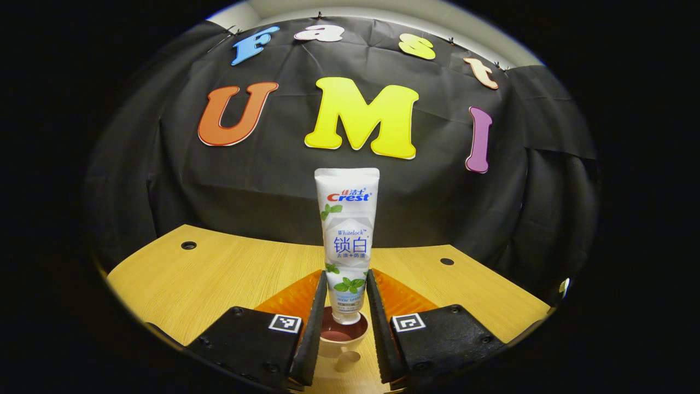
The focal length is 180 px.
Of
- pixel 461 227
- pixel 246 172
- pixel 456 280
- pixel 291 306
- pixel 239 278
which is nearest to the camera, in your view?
pixel 291 306

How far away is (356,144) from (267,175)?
27.9 cm

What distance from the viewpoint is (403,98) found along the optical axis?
1.517 feet

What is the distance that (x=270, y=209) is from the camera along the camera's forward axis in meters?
0.496

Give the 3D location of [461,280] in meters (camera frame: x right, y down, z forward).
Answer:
(0.330, 0.257, 0.373)

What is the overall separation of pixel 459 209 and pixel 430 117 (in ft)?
1.298

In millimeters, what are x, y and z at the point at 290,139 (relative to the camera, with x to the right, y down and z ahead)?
(-163, -204, 461)

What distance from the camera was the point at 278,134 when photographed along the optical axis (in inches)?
17.90

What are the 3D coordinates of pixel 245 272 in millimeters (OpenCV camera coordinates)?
(-239, 190, 331)

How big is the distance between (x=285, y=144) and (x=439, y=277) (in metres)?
0.620

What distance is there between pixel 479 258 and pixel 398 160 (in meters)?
0.622

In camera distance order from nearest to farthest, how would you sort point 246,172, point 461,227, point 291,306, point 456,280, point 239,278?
point 291,306 → point 239,278 → point 456,280 → point 246,172 → point 461,227

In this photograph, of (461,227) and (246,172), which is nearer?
(246,172)

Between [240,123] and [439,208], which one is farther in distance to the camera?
[439,208]

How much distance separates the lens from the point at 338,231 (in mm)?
108

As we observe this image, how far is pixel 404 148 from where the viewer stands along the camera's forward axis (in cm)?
49.2

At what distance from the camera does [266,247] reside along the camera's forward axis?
48.3cm

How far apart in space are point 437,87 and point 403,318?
29.51 inches

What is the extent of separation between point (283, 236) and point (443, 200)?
0.560 m

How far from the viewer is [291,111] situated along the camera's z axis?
447 millimetres

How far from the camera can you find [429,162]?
507 mm

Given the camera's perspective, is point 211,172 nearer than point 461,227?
Yes

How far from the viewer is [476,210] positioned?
0.580 metres
